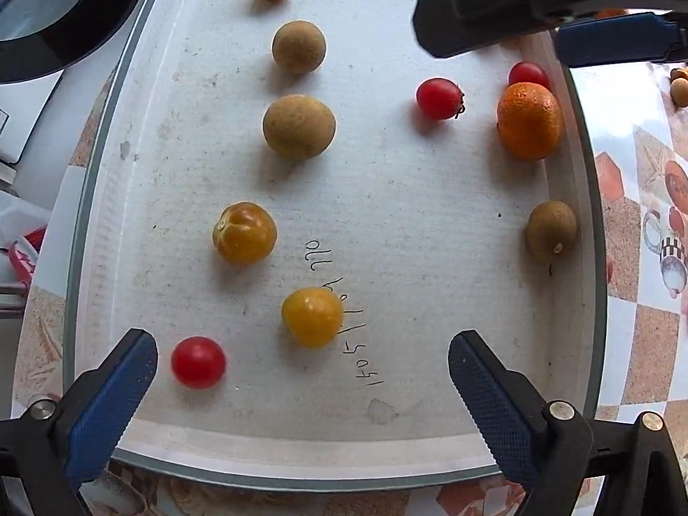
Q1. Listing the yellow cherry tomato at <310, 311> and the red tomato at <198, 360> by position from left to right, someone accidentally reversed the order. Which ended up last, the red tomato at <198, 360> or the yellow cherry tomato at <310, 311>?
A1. The red tomato.

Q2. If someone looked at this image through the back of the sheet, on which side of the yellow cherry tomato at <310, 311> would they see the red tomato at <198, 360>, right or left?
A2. Right.

